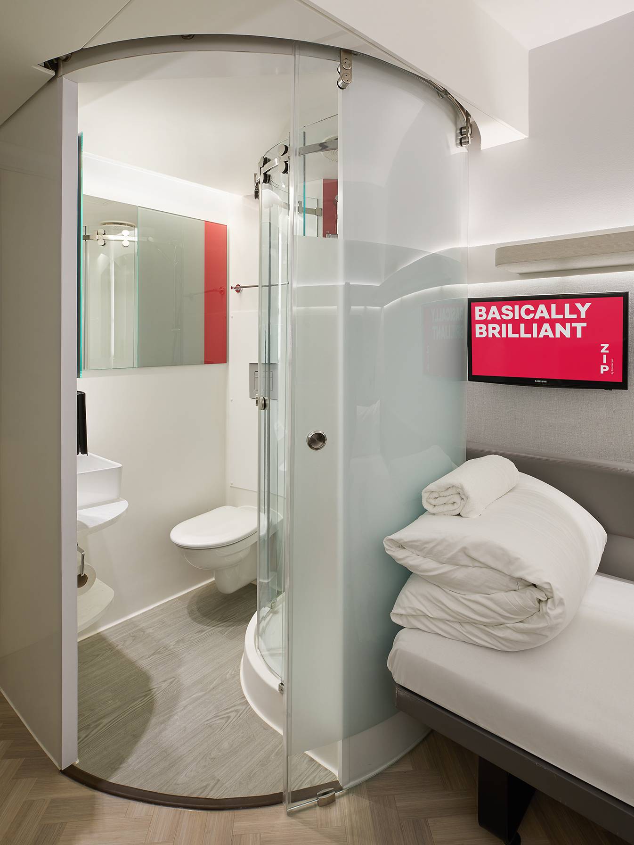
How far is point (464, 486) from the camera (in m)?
1.872
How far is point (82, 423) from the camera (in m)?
2.234
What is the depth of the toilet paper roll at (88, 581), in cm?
239.5
